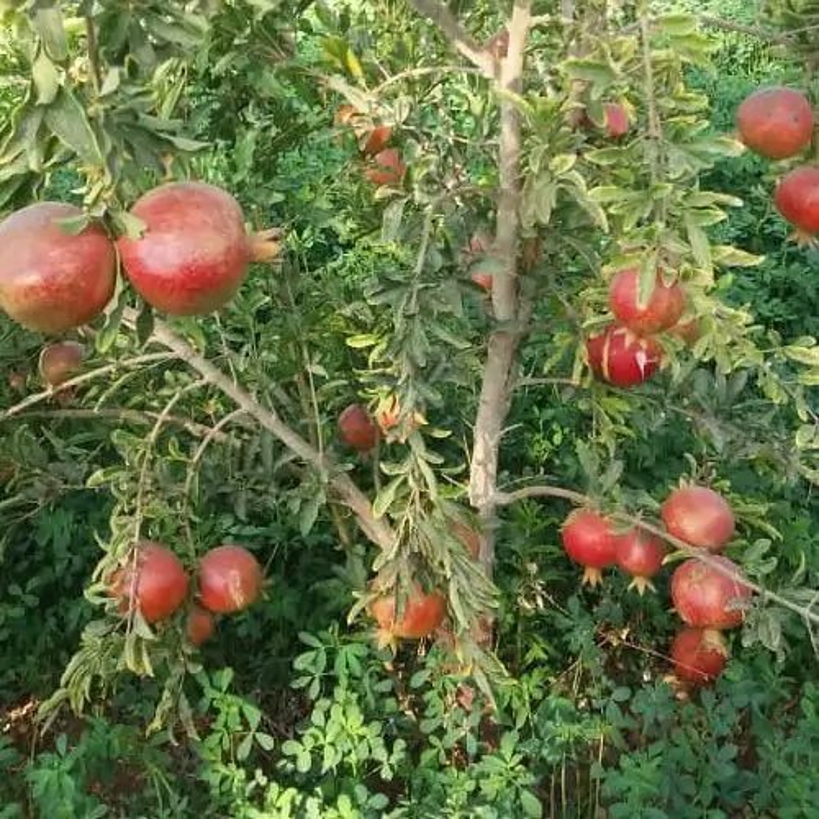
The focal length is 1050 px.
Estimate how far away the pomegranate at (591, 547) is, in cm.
177.8
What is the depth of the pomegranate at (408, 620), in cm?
168.4
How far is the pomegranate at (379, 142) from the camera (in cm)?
168.5
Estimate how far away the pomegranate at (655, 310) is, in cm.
123.9
